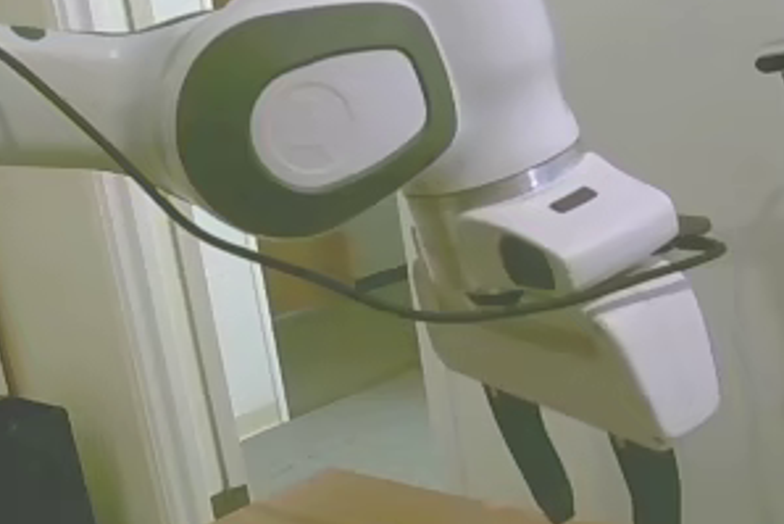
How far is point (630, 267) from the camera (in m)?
0.441
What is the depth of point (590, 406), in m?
0.484
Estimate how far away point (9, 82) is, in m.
0.452
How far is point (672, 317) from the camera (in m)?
0.436
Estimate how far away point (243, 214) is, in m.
0.408
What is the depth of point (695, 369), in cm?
44.4
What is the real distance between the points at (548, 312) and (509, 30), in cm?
12.7
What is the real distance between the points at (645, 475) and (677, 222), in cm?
12.7
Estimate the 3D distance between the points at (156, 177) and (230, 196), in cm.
11.4
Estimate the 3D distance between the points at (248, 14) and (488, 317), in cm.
20.0
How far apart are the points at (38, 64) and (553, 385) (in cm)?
27.6
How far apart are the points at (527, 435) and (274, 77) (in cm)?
26.6
